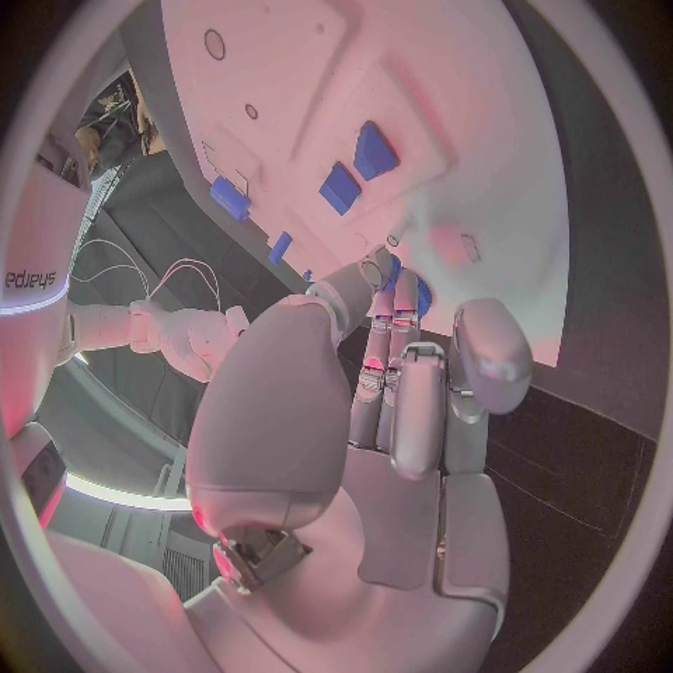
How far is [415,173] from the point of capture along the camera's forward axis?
0.267 feet

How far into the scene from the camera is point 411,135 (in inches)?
2.62

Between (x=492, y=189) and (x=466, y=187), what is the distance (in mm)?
14

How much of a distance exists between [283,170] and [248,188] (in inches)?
2.27

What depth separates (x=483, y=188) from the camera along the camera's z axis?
0.067 metres

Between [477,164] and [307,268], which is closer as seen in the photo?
[477,164]

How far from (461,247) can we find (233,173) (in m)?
0.228

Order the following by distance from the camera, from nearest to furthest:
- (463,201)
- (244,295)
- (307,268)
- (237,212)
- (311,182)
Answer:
(463,201)
(311,182)
(237,212)
(307,268)
(244,295)

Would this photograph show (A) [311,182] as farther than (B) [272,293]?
No

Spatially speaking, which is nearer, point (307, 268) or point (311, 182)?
point (311, 182)

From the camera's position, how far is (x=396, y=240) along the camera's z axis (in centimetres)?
12.2

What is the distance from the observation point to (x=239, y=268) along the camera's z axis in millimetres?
1183

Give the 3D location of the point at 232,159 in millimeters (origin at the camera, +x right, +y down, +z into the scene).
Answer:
(-110, -147, 142)

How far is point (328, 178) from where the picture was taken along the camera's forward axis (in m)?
0.103

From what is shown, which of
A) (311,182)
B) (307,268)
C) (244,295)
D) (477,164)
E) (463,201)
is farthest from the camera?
(244,295)

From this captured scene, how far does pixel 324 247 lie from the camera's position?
0.230 m

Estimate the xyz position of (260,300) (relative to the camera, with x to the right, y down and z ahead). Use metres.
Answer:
(-0.565, -0.216, 1.260)

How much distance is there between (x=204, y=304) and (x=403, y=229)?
1369 mm

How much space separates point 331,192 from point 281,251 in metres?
0.155

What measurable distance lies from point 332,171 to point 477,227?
92 mm

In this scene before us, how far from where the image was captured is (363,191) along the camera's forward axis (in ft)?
0.372

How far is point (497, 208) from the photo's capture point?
69 millimetres

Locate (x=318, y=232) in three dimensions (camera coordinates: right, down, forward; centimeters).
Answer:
(-2.5, -9.9, 20.6)
